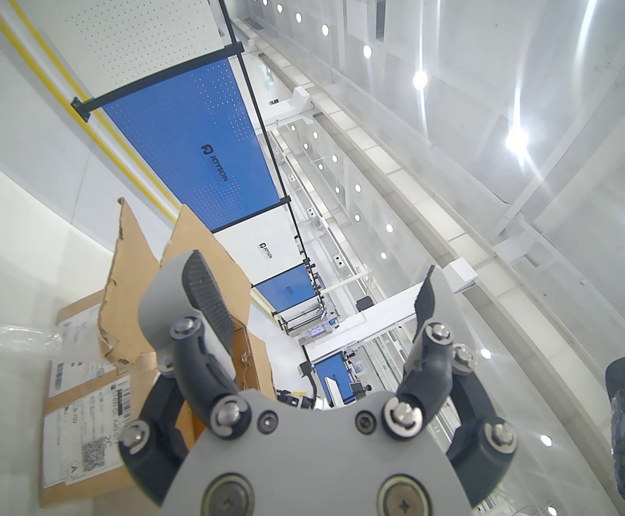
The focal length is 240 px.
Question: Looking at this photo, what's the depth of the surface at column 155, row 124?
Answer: 1.74 metres

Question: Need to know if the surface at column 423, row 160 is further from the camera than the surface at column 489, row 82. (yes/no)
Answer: yes

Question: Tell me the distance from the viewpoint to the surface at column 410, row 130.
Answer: 7.97 metres

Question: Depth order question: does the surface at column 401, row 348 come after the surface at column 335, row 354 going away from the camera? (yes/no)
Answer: yes

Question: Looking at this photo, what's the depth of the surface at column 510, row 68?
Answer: 4.57 metres

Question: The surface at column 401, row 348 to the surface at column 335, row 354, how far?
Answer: 2.73 metres

